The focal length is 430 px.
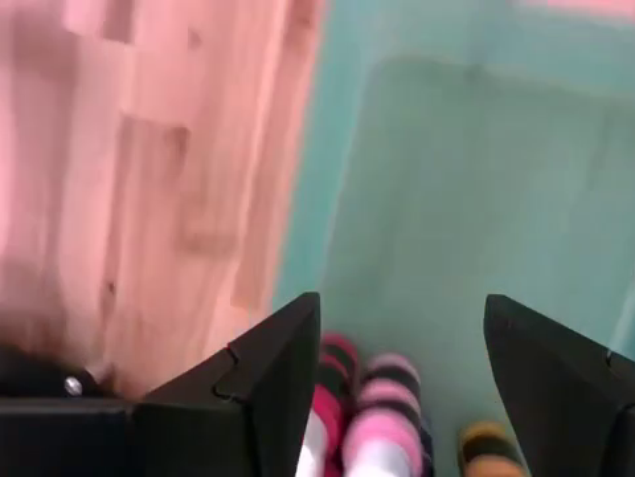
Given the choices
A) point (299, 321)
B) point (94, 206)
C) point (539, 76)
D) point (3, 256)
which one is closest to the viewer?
point (299, 321)

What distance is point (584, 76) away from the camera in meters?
0.208

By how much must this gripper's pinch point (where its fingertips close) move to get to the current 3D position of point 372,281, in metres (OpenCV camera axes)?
(0.011, 0.005, 0.141)

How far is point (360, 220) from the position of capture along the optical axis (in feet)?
0.804

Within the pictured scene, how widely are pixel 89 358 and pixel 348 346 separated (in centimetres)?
17.7

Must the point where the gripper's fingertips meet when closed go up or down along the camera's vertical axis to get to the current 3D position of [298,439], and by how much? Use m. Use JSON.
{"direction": "down", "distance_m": 0.021}

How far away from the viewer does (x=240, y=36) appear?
0.245 m

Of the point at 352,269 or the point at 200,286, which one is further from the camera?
the point at 200,286

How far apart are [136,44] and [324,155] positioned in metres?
0.128

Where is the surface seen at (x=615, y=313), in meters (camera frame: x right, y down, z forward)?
(0.165, 0.042, 0.220)

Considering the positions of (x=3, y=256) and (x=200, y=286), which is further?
(x=3, y=256)

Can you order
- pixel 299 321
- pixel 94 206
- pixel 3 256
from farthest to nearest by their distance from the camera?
pixel 3 256 → pixel 94 206 → pixel 299 321

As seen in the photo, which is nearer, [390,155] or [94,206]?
[390,155]

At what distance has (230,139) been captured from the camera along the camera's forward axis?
0.838 feet

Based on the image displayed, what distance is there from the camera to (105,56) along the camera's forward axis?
265mm

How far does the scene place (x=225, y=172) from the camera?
0.259 metres

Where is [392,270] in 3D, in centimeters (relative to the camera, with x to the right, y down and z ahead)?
(4.4, 1.9, 24.5)

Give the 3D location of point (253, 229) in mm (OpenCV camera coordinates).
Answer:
(-37, -5, 260)

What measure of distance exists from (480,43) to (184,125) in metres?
0.172

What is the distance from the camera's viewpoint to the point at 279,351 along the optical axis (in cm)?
7.4

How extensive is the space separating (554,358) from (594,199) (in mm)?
188

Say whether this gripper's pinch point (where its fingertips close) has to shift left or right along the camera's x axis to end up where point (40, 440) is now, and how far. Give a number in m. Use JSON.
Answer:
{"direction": "left", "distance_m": 0.044}

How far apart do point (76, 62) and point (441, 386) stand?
291mm

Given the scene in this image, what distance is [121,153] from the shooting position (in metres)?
0.272

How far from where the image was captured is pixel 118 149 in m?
0.272

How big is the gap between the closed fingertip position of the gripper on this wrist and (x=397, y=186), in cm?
14.1

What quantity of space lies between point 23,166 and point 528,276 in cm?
31.6
